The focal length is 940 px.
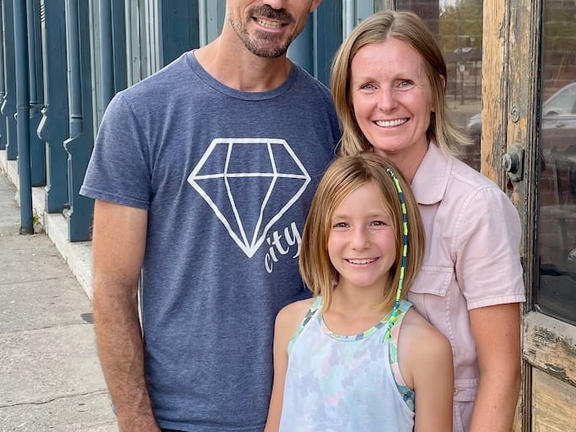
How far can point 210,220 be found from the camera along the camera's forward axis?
2.04m

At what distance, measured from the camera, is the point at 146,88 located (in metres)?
2.06

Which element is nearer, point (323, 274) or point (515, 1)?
point (323, 274)

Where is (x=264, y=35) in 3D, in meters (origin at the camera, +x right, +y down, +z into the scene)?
(-0.05, -0.39, 2.04)

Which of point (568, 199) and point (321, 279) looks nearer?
point (321, 279)

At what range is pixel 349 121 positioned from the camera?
191 cm

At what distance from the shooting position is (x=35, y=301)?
7474mm

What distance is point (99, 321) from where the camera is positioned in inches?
81.3

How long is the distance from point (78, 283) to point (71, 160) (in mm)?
1942

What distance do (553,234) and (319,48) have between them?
1534mm

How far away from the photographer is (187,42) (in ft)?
19.1

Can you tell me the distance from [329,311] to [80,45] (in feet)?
29.0

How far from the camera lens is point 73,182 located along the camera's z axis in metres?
9.54

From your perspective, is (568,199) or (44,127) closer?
(568,199)

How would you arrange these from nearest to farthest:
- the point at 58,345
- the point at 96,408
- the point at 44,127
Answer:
the point at 96,408 < the point at 58,345 < the point at 44,127

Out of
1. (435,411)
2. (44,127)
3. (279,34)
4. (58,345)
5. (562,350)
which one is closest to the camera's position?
(435,411)

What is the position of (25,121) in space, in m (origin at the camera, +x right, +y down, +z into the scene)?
(-2.98, -1.08, 10.95)

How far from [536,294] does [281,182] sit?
3.38 ft

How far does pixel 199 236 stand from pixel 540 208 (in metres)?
1.10

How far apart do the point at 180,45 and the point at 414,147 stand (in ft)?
13.6

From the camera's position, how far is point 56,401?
5217 millimetres

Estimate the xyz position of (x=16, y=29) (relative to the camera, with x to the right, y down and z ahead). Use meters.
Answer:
(-3.29, -2.28, 11.69)

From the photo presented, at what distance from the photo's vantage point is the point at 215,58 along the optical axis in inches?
83.4
